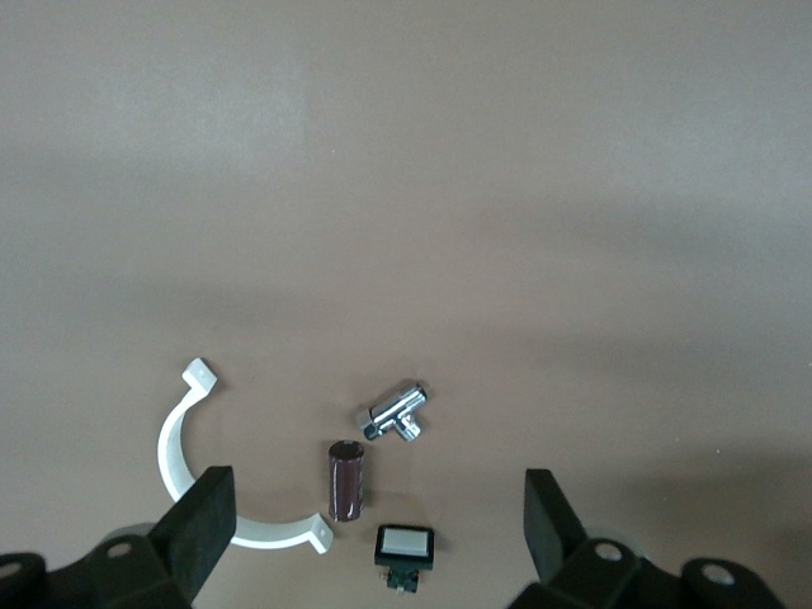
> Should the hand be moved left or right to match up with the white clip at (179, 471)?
left
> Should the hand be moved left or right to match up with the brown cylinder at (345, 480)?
left
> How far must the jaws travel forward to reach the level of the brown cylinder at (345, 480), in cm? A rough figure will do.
23
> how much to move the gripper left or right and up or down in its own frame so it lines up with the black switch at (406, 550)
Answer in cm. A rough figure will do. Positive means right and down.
[1, 16]
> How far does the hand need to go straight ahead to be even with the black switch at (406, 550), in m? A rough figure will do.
0.24
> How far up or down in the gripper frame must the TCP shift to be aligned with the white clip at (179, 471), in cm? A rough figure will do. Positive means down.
10
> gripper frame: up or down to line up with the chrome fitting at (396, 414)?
down
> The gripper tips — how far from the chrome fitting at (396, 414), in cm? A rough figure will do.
23
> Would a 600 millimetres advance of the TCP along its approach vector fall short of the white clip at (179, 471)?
No.
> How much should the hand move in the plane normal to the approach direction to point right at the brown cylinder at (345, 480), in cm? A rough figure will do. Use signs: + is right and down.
[-4, 10]
